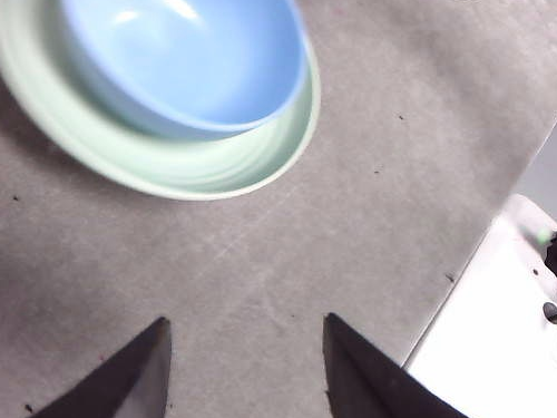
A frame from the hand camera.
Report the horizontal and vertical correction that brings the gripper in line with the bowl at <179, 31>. Correction is 5.1 cm left and 6.3 cm up.
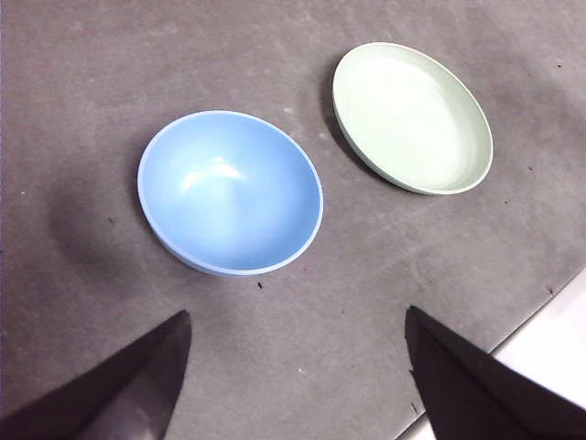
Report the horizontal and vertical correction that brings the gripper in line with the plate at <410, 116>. Correction is 12.8 cm right and 1.4 cm up.
